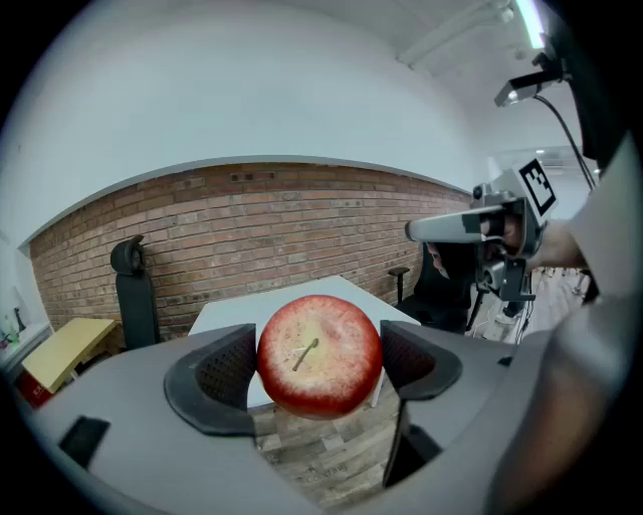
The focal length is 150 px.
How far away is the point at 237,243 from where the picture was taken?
27.53 inches

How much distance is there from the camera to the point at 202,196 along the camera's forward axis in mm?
588

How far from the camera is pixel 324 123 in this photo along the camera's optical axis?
2.055 ft

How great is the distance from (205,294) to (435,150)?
2.069 m

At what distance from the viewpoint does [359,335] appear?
8.7 cm

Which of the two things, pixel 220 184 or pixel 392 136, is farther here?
pixel 392 136

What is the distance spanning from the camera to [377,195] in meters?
0.997

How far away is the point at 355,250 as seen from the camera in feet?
3.242

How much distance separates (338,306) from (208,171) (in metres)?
0.851

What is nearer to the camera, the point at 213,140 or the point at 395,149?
the point at 213,140

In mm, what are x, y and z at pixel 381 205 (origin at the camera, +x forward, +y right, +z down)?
(1026, 429, -358)

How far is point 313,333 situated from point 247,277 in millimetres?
761

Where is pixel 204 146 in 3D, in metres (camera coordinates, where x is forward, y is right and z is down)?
(0.446, -0.478, -0.444)

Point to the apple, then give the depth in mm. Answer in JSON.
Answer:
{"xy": [319, 354], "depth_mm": 79}

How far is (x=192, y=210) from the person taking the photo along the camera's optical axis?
0.580 metres

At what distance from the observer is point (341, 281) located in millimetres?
860

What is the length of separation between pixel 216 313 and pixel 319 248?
24.92 inches

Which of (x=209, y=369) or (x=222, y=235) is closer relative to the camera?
(x=209, y=369)
